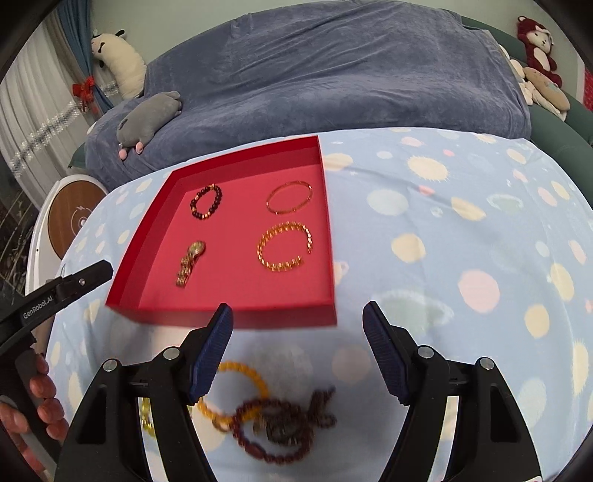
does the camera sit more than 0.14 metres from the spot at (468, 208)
yes

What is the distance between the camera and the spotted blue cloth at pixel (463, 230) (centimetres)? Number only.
20.3

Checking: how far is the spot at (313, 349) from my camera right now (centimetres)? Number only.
17.0

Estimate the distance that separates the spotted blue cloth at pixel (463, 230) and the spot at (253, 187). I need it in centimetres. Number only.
28.0

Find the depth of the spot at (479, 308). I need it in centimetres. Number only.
15.2

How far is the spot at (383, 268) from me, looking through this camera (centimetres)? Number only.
20.1

